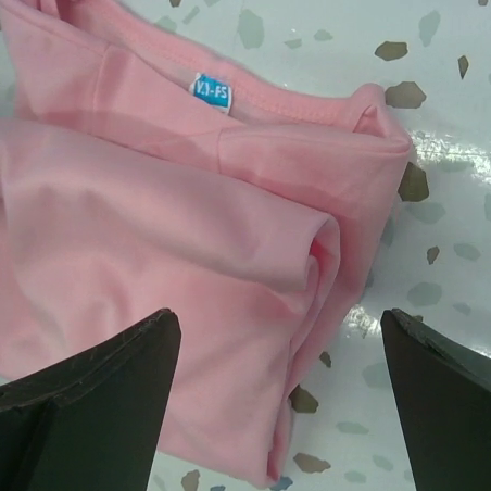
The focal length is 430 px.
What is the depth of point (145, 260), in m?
0.215
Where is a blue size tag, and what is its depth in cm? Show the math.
Pixel: (216, 92)
Edges: (193, 82), (231, 101)
Apparent span = sqrt((231 - 193)^2 + (101 - 82)^2) = 42 px
Physical span: about 2.3 cm
Depth = focal length * physical span / apparent span = 430 * 2.3 / 42 = 23.5 cm
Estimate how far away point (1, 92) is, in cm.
26.7
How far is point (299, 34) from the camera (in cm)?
20.2
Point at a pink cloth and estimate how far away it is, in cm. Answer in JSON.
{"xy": [125, 201], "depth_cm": 18.2}
